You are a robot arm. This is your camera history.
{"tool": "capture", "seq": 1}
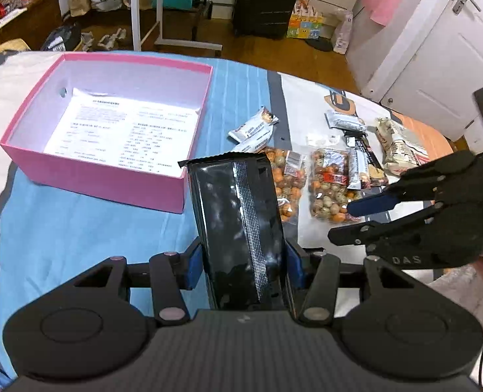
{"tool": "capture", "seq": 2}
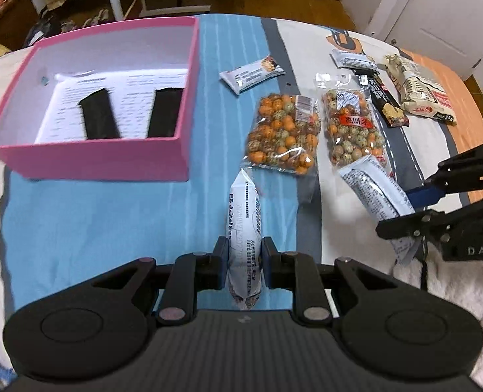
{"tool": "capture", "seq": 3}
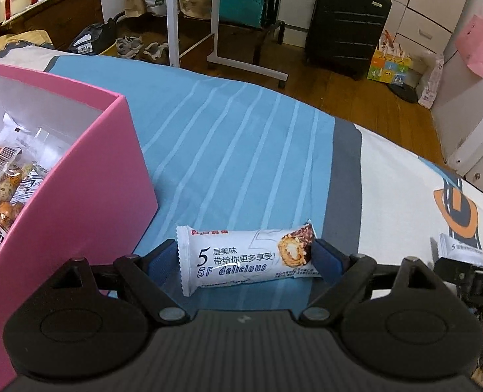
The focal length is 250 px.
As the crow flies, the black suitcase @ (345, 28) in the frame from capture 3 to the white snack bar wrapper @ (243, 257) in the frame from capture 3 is one hundred twenty-five centimetres.
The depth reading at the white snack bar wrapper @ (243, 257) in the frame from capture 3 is fourteen centimetres.
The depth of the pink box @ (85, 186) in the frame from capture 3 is nine centimetres.
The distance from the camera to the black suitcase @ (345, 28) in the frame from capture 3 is ninety-one centimetres.
